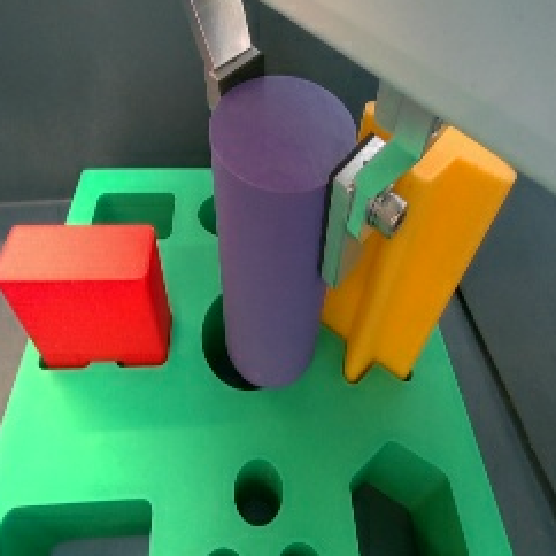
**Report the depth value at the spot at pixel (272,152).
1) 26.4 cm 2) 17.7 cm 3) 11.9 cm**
3) 11.9 cm

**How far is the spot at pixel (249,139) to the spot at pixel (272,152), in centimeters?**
1.0 cm.

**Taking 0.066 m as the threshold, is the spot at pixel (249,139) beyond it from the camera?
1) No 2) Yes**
2) Yes

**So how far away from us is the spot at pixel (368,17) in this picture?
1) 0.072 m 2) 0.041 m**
1) 0.072 m

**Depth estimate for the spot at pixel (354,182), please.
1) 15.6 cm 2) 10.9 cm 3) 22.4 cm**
2) 10.9 cm

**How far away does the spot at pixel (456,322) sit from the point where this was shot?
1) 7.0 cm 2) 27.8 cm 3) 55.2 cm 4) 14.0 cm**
2) 27.8 cm

